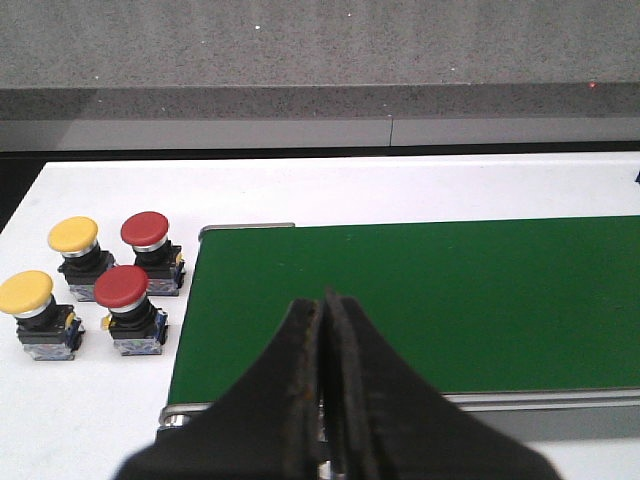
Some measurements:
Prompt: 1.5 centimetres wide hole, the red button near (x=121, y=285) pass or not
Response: No.

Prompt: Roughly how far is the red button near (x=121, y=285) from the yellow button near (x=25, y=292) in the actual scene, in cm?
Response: About 6.6 centimetres.

